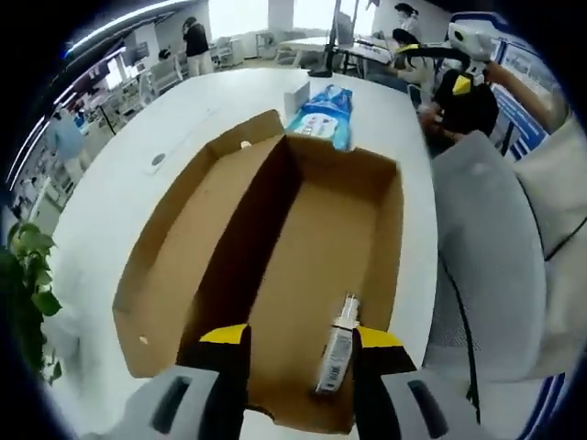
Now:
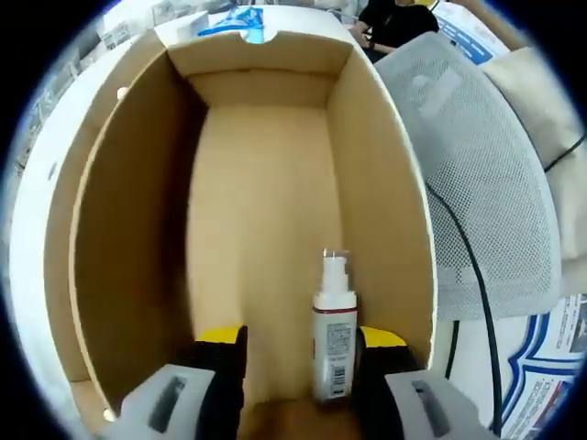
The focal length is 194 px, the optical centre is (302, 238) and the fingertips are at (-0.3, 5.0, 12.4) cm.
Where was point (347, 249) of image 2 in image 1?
[363, 298]
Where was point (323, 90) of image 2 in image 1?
[378, 191]
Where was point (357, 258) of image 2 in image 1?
[366, 304]
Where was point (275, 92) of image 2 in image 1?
[348, 185]
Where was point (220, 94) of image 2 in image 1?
[312, 173]
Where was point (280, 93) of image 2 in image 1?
[350, 186]
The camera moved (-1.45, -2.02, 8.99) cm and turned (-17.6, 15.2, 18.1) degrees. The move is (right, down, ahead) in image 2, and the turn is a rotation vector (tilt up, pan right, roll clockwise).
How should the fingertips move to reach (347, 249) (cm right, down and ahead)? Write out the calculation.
Match in image 1: (363, 298)
Lens distortion: too large to triangulate
Estimated depth ≈ 14.7 cm
Right of the camera = (x - centre x) · depth / focal length = (347 - 302) · 14.7 / 194 = 3.4 cm
Down from the camera = (y - centre y) · depth / focal length = (249 - 238) · 14.7 / 194 = 0.8 cm
Offset = (right, down, depth) - fingertips = (3.4, 0.8, 14.7) - (-0.3, 5.0, 12.4) = (3.7, -4.2, 2.3) cm
Would the fingertips close on that exact spot? no
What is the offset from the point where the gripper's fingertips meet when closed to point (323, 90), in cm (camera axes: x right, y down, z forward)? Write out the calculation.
Match in image 1: (378, 191)
Lens distortion: too large to triangulate
Estimated depth ≈ 14.8 cm
Right of the camera ≈ 2.0 cm
Down from the camera ≈ -14.6 cm
Offset = (right, down, depth) - fingertips = (2.0, -14.6, 14.8) - (-0.3, 5.0, 12.4) = (2.3, -19.6, 2.4) cm
Would the fingertips close on that exact spot? no
